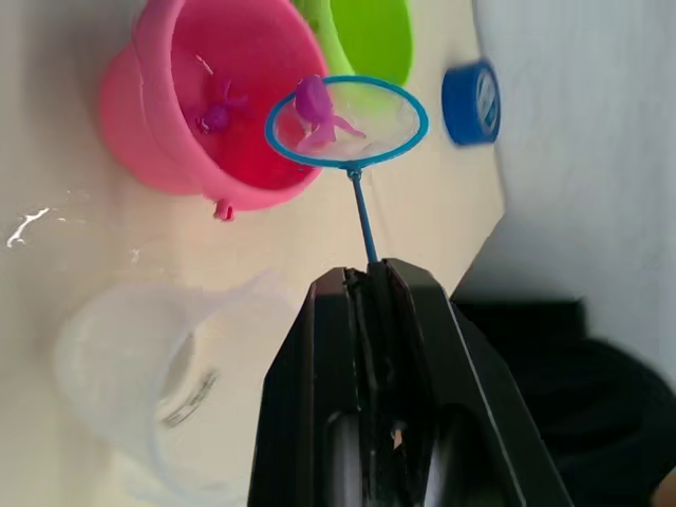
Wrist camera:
straight-line distance the magenta fish at pixel (314, 99) to the pink fish at pixel (217, 111):
7.3 cm
extra depth of the point at (548, 138) over the magenta fish at pixel (314, 99):
53.5 cm
depth at the pink fish at pixel (217, 111):
24.5 cm
distance camera to the point at (322, 156):
19.3 cm
sensor-to-point at (77, 230) distance:
21.9 cm
